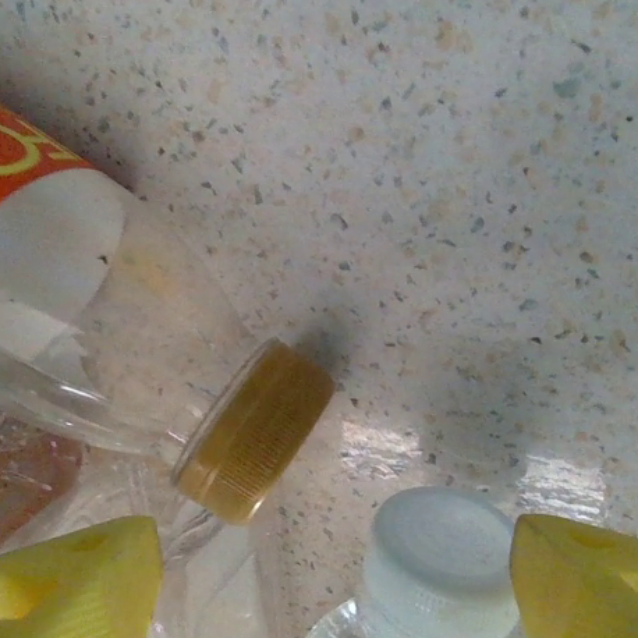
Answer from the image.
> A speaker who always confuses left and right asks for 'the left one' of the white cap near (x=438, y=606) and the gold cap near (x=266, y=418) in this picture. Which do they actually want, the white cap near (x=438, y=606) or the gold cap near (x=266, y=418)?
the white cap
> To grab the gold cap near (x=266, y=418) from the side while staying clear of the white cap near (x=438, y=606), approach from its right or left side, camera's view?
left
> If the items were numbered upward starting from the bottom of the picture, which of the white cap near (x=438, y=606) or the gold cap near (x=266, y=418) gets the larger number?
the gold cap
